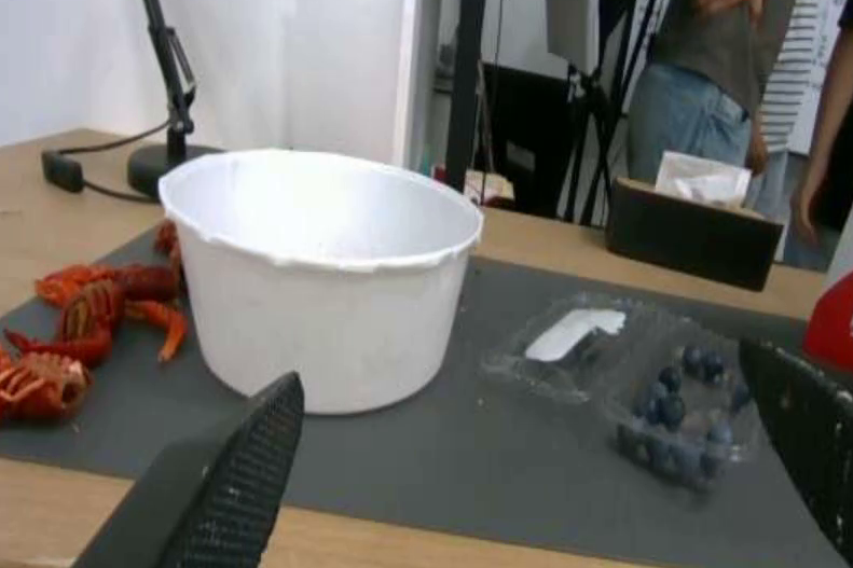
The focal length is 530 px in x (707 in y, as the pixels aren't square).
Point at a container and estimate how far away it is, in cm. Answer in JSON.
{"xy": [325, 262], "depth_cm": 28.7}
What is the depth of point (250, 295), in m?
0.303
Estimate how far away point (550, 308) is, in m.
0.543
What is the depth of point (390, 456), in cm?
32.4
